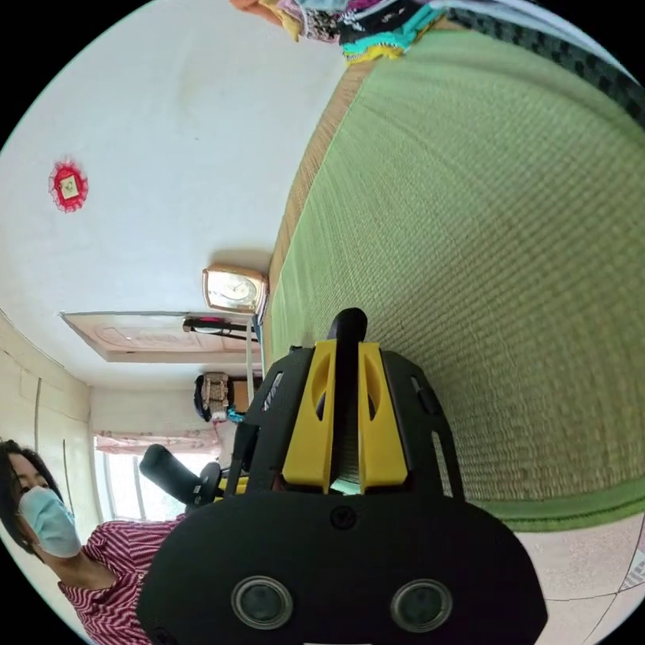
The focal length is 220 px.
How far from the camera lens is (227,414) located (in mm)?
2524

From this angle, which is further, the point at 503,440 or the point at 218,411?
the point at 218,411

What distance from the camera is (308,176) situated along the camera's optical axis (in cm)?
66.3

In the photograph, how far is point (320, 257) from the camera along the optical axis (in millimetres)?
519

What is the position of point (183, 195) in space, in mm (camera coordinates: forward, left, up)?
(779, 604, 552)

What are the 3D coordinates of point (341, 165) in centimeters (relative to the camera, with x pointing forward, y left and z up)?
(43.9, -3.3, 35.5)

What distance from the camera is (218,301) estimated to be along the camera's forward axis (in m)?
1.375

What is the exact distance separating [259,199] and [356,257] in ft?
2.557

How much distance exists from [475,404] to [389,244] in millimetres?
209

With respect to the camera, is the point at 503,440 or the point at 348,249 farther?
the point at 348,249

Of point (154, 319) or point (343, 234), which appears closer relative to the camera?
point (343, 234)

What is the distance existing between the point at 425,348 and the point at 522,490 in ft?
0.495

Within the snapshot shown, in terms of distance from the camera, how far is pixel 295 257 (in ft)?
2.389

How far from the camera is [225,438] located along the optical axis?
287.8 centimetres

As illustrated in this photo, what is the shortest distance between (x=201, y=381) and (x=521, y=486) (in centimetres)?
289.3

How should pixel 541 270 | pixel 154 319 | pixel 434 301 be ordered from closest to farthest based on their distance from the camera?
pixel 541 270
pixel 434 301
pixel 154 319

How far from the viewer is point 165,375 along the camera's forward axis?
2.507 meters

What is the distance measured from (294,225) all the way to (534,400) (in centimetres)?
82.1

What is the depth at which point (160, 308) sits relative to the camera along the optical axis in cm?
140.2

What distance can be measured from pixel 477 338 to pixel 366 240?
22.9 cm

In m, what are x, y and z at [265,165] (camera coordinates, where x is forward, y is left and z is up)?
(0.767, 0.240, 0.626)

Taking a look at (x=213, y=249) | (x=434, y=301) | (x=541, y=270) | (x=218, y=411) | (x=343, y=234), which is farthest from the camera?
(x=218, y=411)

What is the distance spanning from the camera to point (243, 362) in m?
2.512
